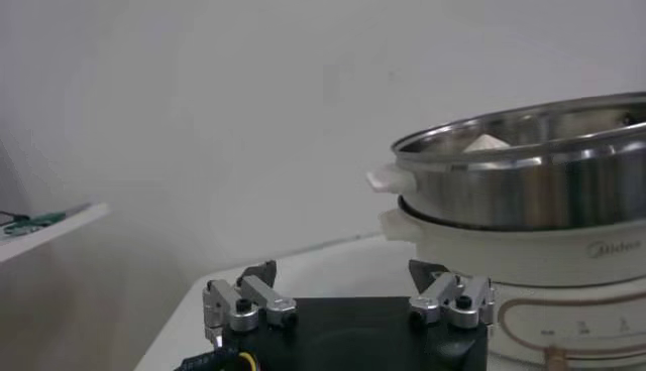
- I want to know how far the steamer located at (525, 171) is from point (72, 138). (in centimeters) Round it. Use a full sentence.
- Measured point to point, the steamer located at (525, 171) and point (72, 138) are 79 cm apart.
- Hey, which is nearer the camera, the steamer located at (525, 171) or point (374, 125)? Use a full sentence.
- Measured from the camera, the closer of the steamer located at (525, 171) and point (374, 125) is the steamer located at (525, 171).
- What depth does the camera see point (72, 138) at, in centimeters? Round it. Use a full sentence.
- Along the camera's viewing axis, point (72, 138) is 67 cm out.
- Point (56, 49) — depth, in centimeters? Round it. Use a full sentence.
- Measured from the camera, point (56, 49) is 63 cm away.
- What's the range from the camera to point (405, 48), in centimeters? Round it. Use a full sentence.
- The depth of point (405, 48) is 65 cm.
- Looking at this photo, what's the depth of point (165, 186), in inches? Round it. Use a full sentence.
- The camera is separated from point (165, 186) by 27 in.
